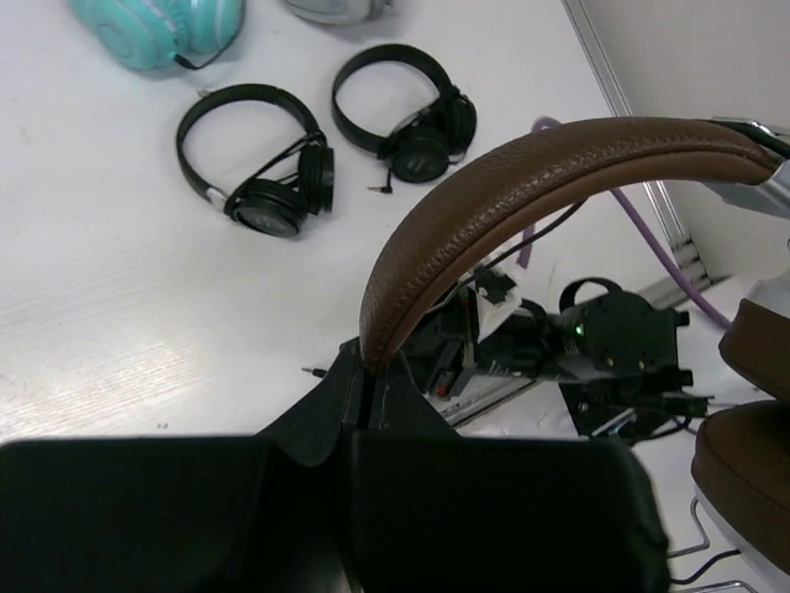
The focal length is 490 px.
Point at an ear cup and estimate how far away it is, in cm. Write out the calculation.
Location: (273, 209)
Opposite edges: (243, 195), (303, 223)
Size in the image = sqrt((303 - 243)^2 + (223 - 195)^2) = 66 px
Actual size: about 6.1 cm
Depth = focal length * actual size / size in the image = 490 * 6.1 / 66 = 45.3 cm
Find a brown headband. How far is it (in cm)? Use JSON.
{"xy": [544, 172], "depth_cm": 10.5}
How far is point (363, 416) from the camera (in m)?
0.09
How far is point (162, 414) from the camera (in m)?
0.44
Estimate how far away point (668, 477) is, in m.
0.63
